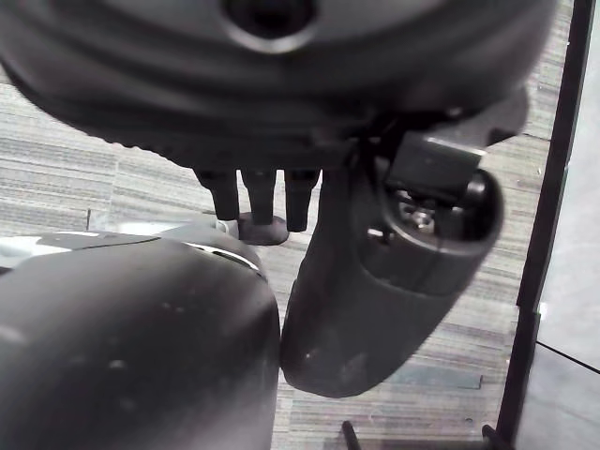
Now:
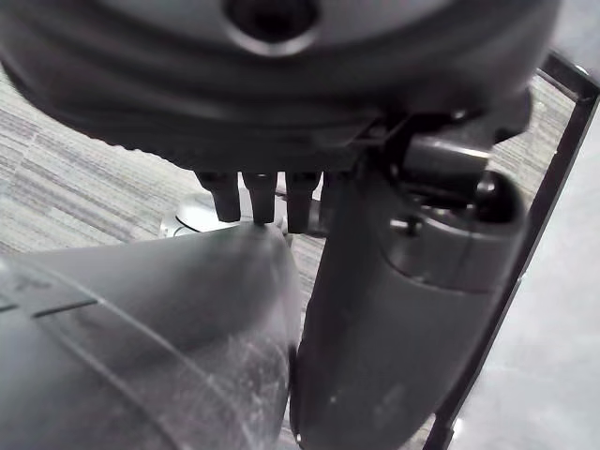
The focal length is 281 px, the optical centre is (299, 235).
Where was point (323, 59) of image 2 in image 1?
on the gripper
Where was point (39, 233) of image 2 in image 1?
[12, 121]
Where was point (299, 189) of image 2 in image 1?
on the gripper
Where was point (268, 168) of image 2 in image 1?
on the gripper
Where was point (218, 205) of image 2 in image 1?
on the gripper
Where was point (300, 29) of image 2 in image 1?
on the gripper
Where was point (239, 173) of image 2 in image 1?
on the gripper
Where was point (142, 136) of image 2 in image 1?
on the gripper
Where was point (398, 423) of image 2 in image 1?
on the gripper
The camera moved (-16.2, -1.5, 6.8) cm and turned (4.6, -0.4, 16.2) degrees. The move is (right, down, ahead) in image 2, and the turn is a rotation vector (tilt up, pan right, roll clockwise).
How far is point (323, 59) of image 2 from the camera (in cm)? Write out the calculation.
In image 1: it moves with the camera, so can't triangulate
Depth by eye: about 4.3 cm
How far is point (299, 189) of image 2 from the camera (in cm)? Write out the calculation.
In image 1: it moves with the camera, so can't triangulate
Depth by eye: about 12.5 cm
